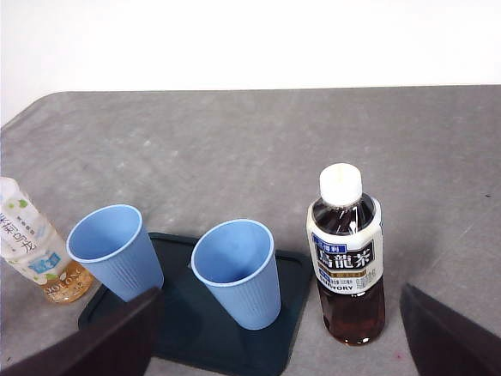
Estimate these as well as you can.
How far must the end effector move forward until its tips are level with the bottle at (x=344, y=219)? Still 15.9 centimetres.
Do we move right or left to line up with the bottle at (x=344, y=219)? My answer: right.
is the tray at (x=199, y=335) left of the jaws yes
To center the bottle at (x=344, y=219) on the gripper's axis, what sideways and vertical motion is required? Move the gripper 4.6 centimetres to the right and 4.2 centimetres down.
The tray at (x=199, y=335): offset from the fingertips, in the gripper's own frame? The hand-frame displacement from the fingertips to the tray at (x=199, y=335) is 9.2 centimetres to the left, 22.1 centimetres down and 24.7 centimetres forward.
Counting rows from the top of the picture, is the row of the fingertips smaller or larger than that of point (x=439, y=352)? The row number is smaller for the fingertips.
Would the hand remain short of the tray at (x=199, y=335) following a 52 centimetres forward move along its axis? no
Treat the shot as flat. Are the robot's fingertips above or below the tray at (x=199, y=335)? In the shot, the robot's fingertips are above the tray at (x=199, y=335).
